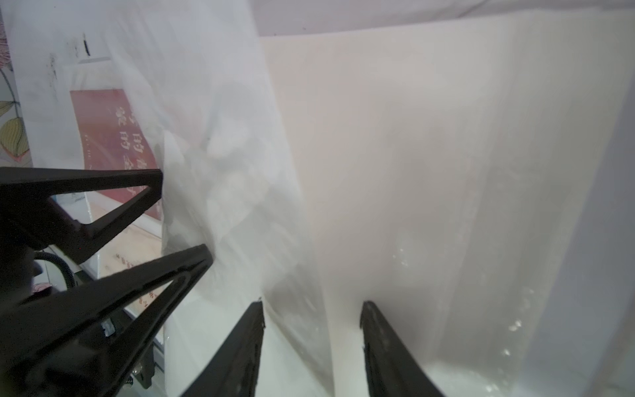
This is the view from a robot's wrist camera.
**Question:** do i go right to grab the pale sheet at pixel [412, 172]?
A: No B: Yes
**Answer:** B: Yes

**Question:** How deep is the pale sheet at pixel [412, 172] relative to the fingertips, in the gripper's pointing direction?
A: 8 centimeters B: 17 centimeters C: 2 centimeters D: 4 centimeters
**Answer:** C: 2 centimeters

**Question:** how about the pale sheet at pixel [412, 172], up or down from the gripper's centerline in the gripper cam?
A: up B: down
**Answer:** A: up

